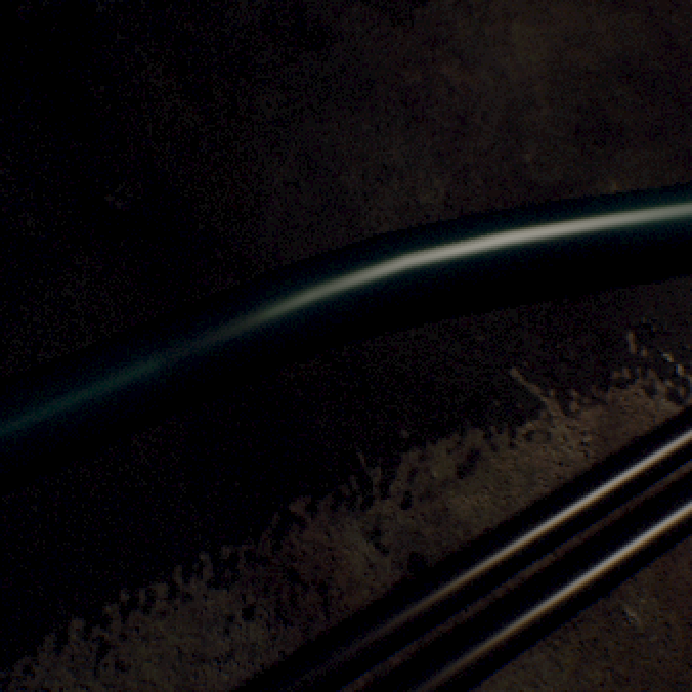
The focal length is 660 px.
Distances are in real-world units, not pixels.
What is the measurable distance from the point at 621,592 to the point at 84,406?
36.7 inches

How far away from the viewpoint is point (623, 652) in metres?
1.16

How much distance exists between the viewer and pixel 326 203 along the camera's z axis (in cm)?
118

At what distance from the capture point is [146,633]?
35.6 inches

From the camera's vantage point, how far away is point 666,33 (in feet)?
5.22

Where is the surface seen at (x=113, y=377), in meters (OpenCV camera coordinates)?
(-0.32, 0.04, 0.84)

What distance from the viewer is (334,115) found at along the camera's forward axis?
1.22 metres

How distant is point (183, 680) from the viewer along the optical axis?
905 millimetres

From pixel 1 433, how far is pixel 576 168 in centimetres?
119

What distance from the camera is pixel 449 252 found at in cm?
108

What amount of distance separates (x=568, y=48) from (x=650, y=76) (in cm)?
21

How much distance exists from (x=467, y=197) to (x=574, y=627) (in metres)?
0.77

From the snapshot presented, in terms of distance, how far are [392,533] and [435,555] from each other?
0.26 feet

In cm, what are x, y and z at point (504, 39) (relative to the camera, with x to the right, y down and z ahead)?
(31, -63, 141)

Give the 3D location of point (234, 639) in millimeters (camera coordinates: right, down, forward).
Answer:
(-170, 428, 945)

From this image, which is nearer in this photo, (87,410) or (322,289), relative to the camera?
(87,410)

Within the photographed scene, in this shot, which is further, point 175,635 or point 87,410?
point 175,635

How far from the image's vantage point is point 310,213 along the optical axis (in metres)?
1.16

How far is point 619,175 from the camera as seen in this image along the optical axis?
1445 mm

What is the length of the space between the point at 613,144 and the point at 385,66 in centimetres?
52
